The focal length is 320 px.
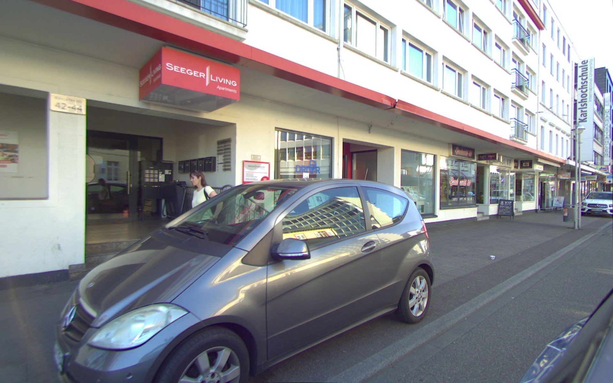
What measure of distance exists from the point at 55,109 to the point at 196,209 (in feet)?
10.2

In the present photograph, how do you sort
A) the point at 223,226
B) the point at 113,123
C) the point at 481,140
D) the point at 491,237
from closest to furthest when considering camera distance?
the point at 223,226 → the point at 113,123 → the point at 491,237 → the point at 481,140

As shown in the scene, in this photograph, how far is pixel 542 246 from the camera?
8.65 meters

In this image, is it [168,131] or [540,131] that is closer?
[168,131]

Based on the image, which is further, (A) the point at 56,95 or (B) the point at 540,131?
(B) the point at 540,131

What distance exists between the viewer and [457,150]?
1334cm

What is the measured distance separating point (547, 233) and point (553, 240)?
1.87 metres

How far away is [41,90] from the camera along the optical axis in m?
4.60

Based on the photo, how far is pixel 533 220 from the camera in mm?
15599

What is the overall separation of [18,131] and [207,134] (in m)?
3.48

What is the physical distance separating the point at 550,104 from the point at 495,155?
48.9 feet

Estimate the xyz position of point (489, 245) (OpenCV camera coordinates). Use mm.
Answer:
(5109, 1512, 8638)

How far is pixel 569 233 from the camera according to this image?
11.3 m

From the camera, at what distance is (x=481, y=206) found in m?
16.9

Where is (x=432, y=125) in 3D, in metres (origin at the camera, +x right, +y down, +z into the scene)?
(4.15, -1.92, 10.14)

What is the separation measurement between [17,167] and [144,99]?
2.90 m

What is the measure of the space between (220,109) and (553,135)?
29.8 m

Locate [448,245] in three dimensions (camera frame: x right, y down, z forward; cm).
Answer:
(384, 146, 835)

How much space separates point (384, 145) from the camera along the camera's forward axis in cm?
1073

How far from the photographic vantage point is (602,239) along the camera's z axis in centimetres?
1034

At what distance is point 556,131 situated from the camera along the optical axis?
26143 mm

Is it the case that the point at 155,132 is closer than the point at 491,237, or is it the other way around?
the point at 155,132

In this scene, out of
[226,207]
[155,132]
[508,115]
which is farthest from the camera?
[508,115]
